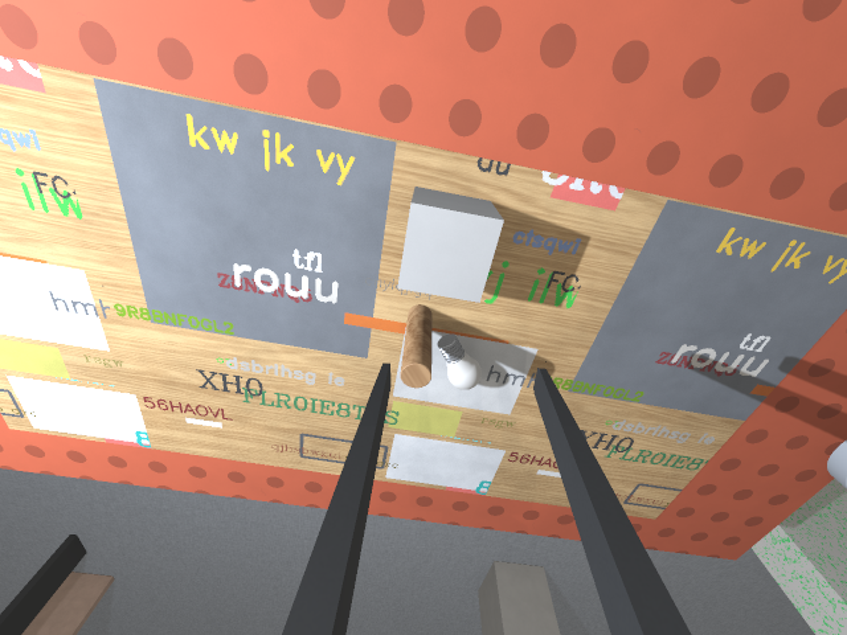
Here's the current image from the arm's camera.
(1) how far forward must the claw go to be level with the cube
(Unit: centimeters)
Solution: 9.2
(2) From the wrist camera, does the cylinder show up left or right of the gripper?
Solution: left
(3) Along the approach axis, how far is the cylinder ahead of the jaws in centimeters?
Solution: 8.1
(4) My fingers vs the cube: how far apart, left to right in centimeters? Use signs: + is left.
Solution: +0.4
